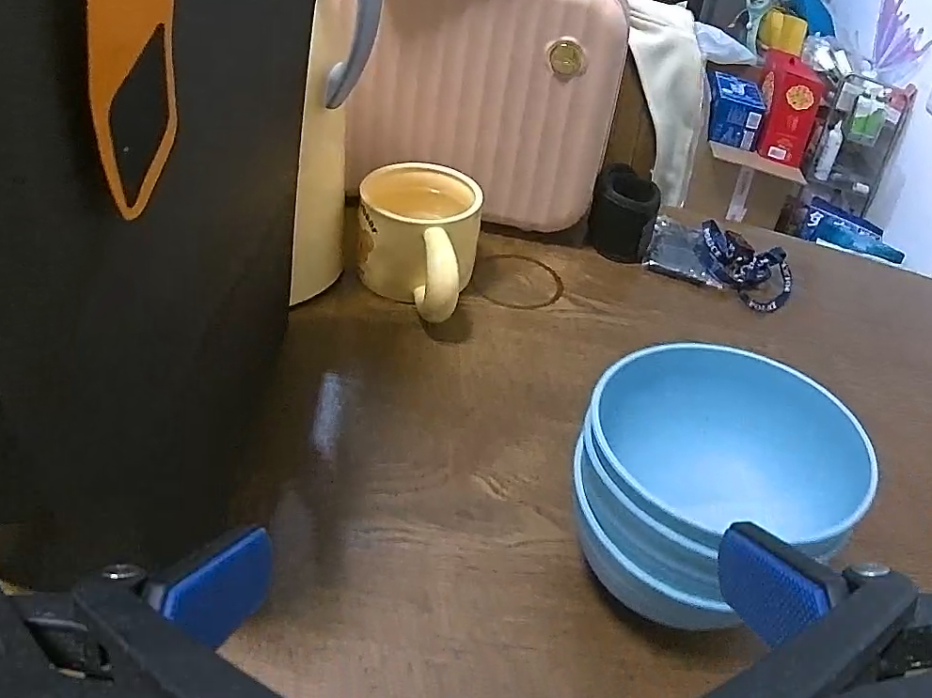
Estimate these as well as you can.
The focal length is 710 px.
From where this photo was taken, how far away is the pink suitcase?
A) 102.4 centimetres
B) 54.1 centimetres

B

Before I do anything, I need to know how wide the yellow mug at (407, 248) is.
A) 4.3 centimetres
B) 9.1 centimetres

B

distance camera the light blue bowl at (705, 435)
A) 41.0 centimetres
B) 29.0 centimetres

A

